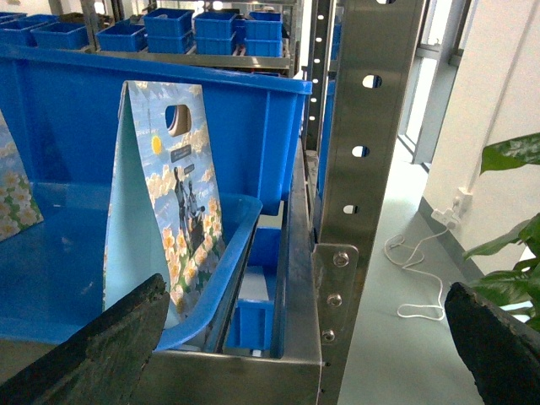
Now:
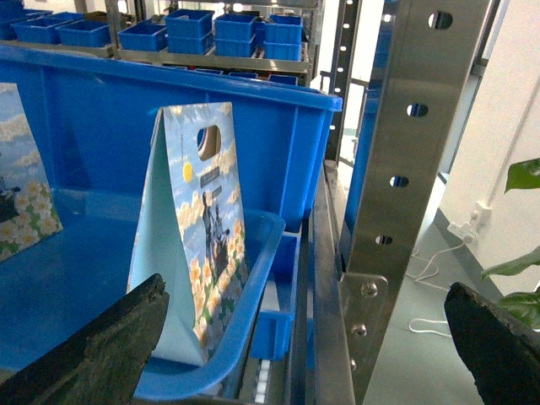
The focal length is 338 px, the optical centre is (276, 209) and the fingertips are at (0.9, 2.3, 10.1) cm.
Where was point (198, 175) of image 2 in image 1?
[168, 149]
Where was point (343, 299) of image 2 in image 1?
[317, 270]
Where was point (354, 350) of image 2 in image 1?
[332, 320]
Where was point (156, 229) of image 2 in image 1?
[129, 201]
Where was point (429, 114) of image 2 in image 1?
[383, 85]
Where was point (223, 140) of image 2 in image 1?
[194, 120]
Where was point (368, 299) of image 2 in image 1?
[340, 268]
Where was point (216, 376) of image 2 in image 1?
[189, 332]
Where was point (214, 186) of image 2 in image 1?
[186, 163]
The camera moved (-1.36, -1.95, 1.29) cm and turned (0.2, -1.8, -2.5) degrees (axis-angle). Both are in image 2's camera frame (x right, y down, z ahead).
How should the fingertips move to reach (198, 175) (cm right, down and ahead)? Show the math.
In image 1: (168, 149)
Lens distortion: small
With the camera's turn undone = (168, 149) rotated by (-0.2, 1.8, 2.5) degrees = (182, 146)
Shift in y = 146 - 175 = -29 px
Pixels from centre = 146 - 209 = -63 px
Depth = (focal length × move down - pixels from centre × move ahead) / shift = (338 × (-1.95) - (-63) × 1.29) / (-29) = (-659.1 - (-81.27)) / (-29) = -577.83 / (-29) = 19.9 cm
Right of the camera = (x - centre x) × depth / focal length = (198 - 276) × 19.9 / 338 = -4.6 cm
Down from the camera = (y - centre y) × depth / focal length = (175 - 209) × 19.9 / 338 = -2.0 cm
From the fingertips = (right, down, depth) - fingertips = (-4.6, -2.0, 19.9) - (0.9, 2.3, 10.1) = (-5.5, -4.3, 9.8) cm
Between the fingers? no
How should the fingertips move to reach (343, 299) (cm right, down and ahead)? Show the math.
In image 1: (317, 270)
Lens distortion: small
With the camera's turn undone = (317, 270) rotated by (-0.2, 1.8, 2.5) degrees = (325, 273)
Shift in y = 273 - 299 = -26 px
Pixels from centre = 273 - 209 = 64 px
Depth = (focal length × move down - pixels from centre × move ahead) / shift = (338 × (-1.95) - 64 × 1.29) / (-26) = (-659.1 - 82.56) / (-26) = -741.66 / (-26) = 28.5 cm
Right of the camera = (x - centre x) × depth / focal length = (343 - 276) × 28.5 / 338 = 5.6 cm
Down from the camera = (y - centre y) × depth / focal length = (299 - 209) × 28.5 / 338 = 7.6 cm
From the fingertips = (right, down, depth) - fingertips = (5.6, 7.6, 28.5) - (0.9, 2.3, 10.1) = (4.7, 5.3, 18.4) cm
Between the fingers? no
